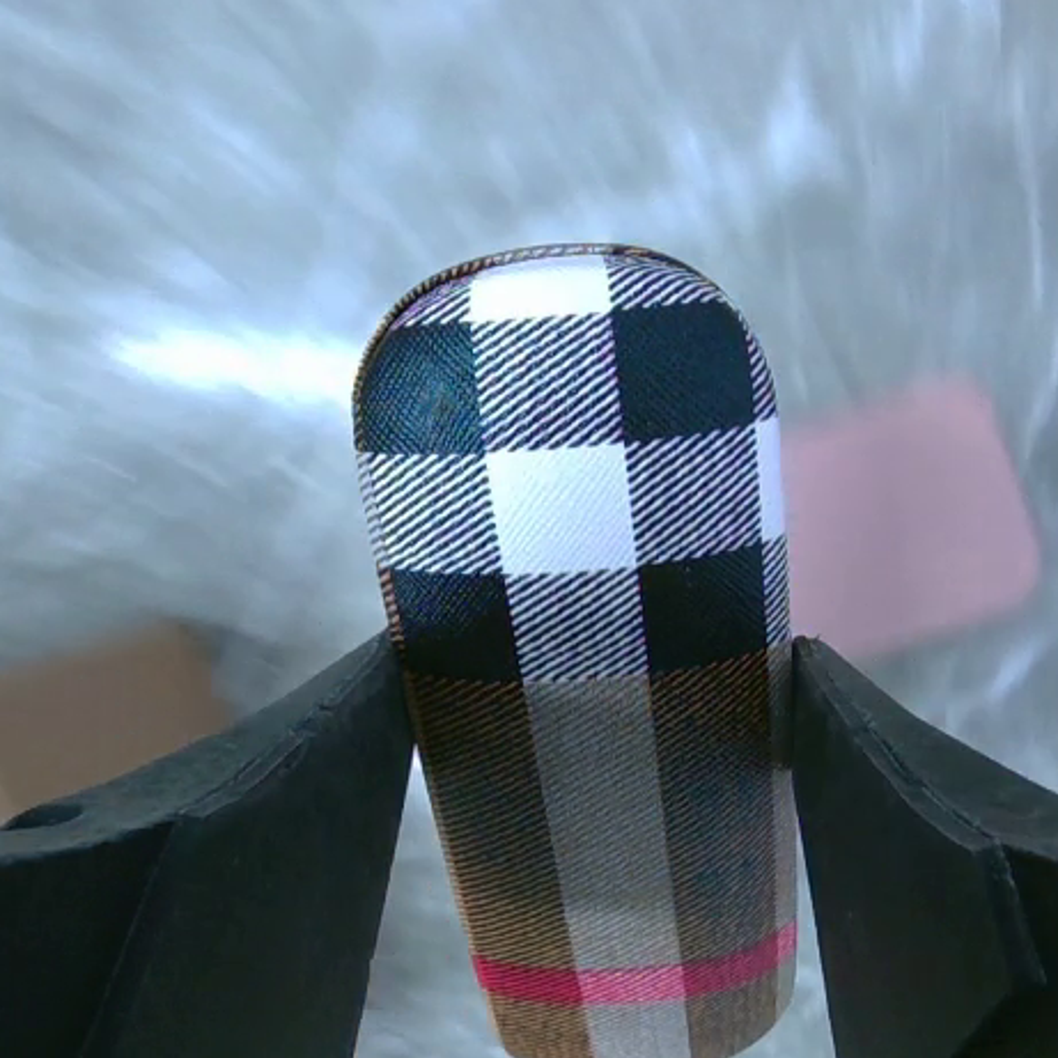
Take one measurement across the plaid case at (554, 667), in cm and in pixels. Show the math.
Physical size ≈ 5.9 cm
Edges: (407, 685), (788, 641)
Size in the image = √((788 - 407)² + (685 - 641)²) = 384 px
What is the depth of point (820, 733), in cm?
12.3
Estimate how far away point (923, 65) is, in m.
0.263
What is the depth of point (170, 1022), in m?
0.073
